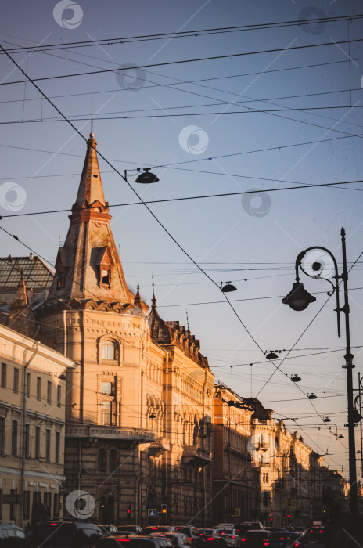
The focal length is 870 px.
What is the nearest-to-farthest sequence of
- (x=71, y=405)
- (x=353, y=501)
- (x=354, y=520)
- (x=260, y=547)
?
(x=354, y=520) < (x=353, y=501) < (x=260, y=547) < (x=71, y=405)

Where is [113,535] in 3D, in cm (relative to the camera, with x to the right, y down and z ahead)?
(-167, 645, 2158)

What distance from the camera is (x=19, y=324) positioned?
230 feet

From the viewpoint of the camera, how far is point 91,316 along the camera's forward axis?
6725cm

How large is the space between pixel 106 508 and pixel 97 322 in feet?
46.5

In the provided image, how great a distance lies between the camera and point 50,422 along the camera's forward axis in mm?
57531

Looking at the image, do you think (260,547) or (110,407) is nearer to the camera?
(260,547)

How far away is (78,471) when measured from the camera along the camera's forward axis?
65.1 metres

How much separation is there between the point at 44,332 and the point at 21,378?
17876 millimetres

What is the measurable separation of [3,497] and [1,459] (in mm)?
4959

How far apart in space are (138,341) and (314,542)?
2607 cm

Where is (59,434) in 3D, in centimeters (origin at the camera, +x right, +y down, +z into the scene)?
(-836, 1100, 5997)

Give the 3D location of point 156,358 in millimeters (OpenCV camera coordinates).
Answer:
(-2288, 7639, 78500)

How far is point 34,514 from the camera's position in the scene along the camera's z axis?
48.1 meters

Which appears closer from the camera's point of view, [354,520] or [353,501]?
[354,520]

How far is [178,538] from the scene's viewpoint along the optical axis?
2869cm

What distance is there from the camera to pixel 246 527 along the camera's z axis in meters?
62.1

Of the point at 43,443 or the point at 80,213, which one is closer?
the point at 43,443

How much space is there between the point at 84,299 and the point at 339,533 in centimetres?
5914

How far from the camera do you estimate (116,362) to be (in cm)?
6862

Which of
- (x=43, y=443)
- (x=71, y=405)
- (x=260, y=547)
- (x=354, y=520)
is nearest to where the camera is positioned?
(x=354, y=520)

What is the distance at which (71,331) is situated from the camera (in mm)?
67125

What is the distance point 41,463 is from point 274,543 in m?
22.7
